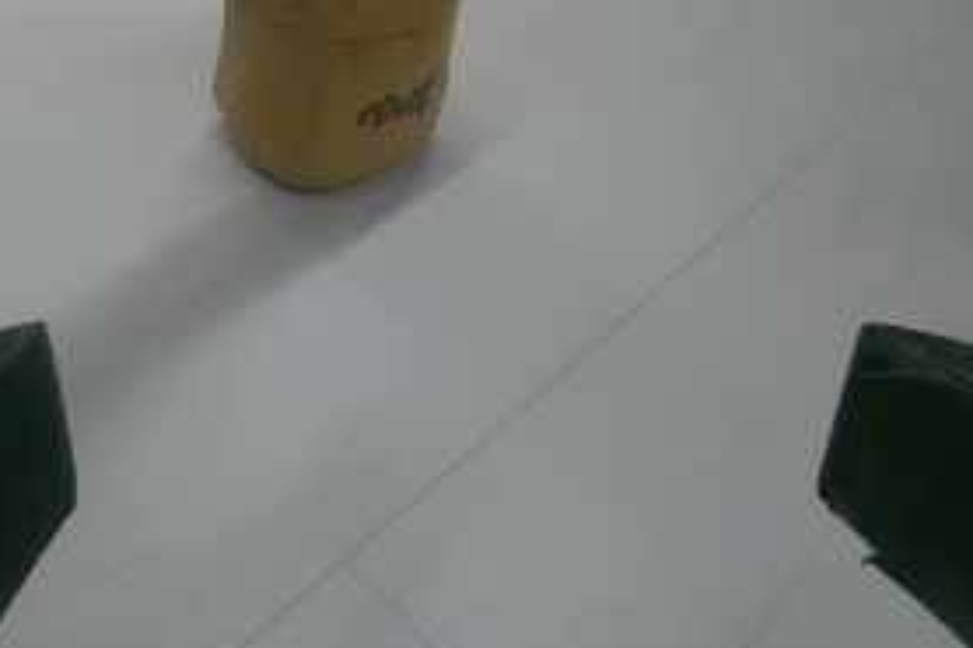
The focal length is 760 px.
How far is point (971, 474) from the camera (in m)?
0.068
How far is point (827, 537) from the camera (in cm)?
23.0
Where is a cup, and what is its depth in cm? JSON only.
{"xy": [337, 85], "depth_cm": 24.0}
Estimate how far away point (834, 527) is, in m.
0.233
